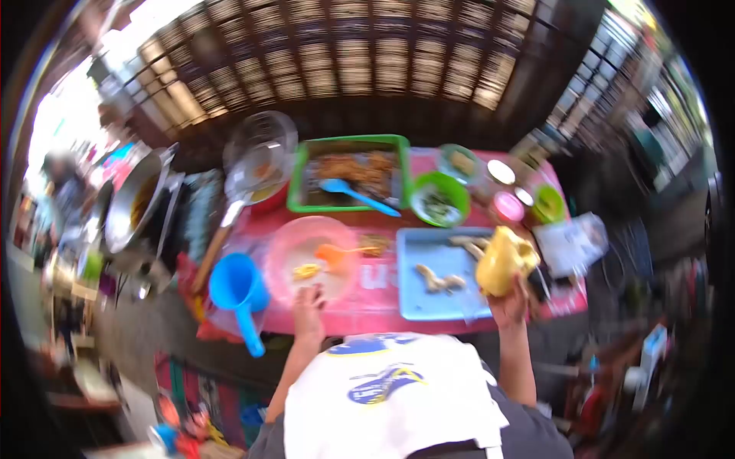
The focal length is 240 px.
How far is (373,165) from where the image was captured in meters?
0.73

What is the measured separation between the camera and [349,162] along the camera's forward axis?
0.73 meters

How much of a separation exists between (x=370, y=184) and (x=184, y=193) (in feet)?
2.26

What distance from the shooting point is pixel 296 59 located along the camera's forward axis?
2.567ft

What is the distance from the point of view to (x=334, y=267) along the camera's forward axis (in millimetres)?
582

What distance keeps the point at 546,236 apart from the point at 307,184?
0.77 m

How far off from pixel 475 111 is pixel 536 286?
34.68 inches

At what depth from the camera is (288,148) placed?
2.011 ft

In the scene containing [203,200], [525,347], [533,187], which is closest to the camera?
[525,347]

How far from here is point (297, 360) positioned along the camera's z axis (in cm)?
35.8

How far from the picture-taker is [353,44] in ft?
2.39

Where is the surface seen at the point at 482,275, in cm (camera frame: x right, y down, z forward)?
(19.3, 7.2, 35.0)

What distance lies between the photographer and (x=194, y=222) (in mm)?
698

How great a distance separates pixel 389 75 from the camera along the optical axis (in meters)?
0.88

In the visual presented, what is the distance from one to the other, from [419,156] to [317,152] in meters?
0.34

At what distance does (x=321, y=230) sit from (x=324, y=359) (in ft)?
1.19

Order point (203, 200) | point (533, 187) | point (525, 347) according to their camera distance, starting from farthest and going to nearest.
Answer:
point (203, 200) > point (533, 187) > point (525, 347)

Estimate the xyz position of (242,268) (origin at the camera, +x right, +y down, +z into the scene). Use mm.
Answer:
(-299, 87, 516)

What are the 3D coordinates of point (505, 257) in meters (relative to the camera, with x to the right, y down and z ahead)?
(0.216, 0.038, 0.315)

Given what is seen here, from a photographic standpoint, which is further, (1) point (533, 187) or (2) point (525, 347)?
(1) point (533, 187)

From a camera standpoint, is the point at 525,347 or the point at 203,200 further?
the point at 203,200

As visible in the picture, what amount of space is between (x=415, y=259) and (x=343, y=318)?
0.24 m
